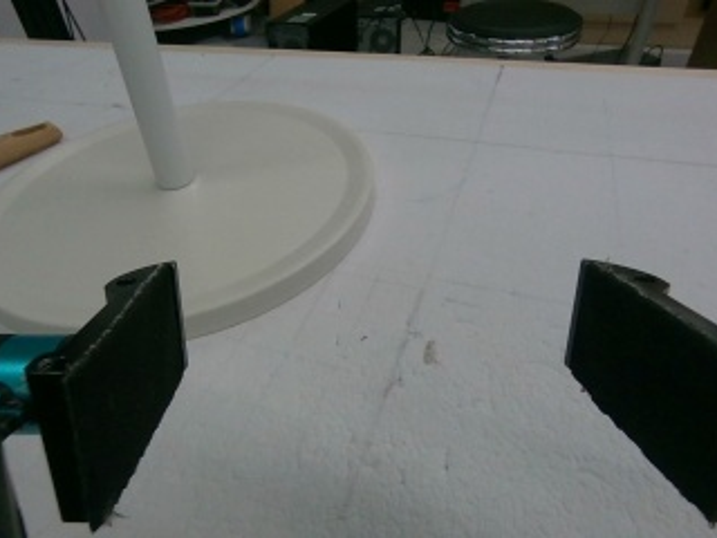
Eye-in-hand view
Looking at the point at (x=296, y=312) and the point at (x=198, y=182), the one further back is the point at (x=198, y=182).
From the point at (x=198, y=182) to the point at (x=296, y=312) it is 0.105m.
The direct distance between the point at (x=21, y=348) and the point at (x=236, y=182) works out to 0.190m.
The point at (x=236, y=182) lies at roughly 0.249m from the camera.
